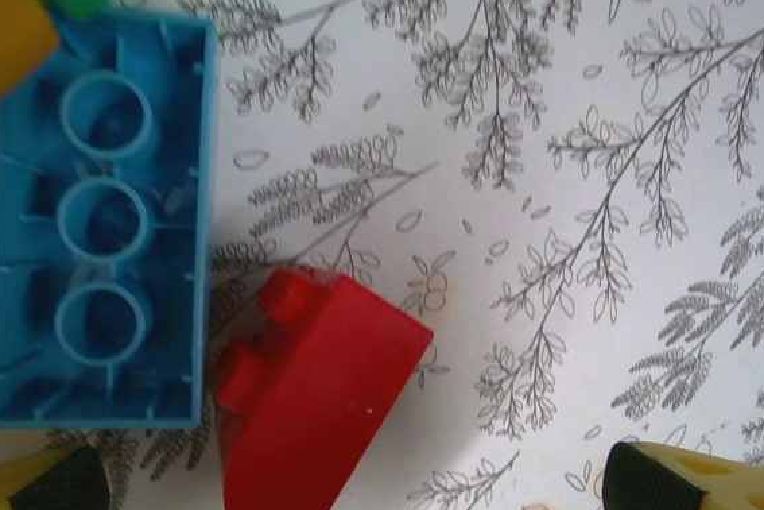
Operator: To stop the red lego at x=307, y=391 from being pushed sideways into the blue lego at x=99, y=155, which side of the red lego at x=307, y=391 should a stopper go on, right or left, as the camera sees it?
Robot: Left
Operator: Approaching the red lego at x=307, y=391 to sweep it apart from the blue lego at x=99, y=155: come at it from the right or left, in camera terms?
Robot: Left
Operator: Ranking the objects by how close they appear to the image's bottom edge, closest first, does the blue lego at x=99, y=155 rank above the red lego at x=307, y=391?
Robot: No
